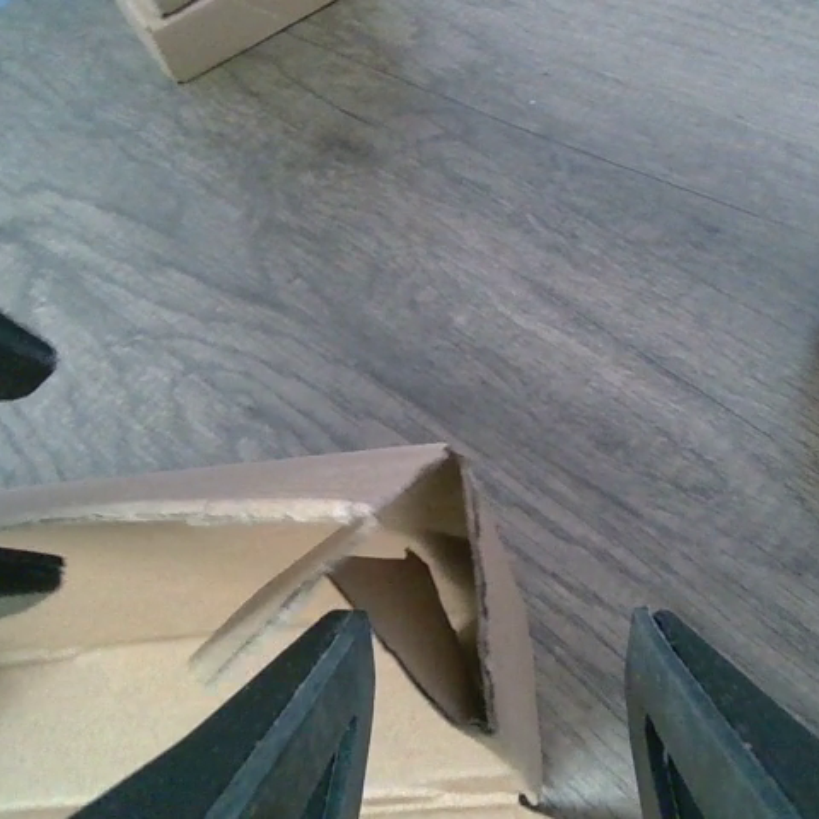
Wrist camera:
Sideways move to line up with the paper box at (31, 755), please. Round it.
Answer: 14 cm left
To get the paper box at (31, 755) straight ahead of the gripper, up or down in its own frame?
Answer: down
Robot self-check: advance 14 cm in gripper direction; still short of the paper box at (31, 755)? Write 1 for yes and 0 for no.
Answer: 0
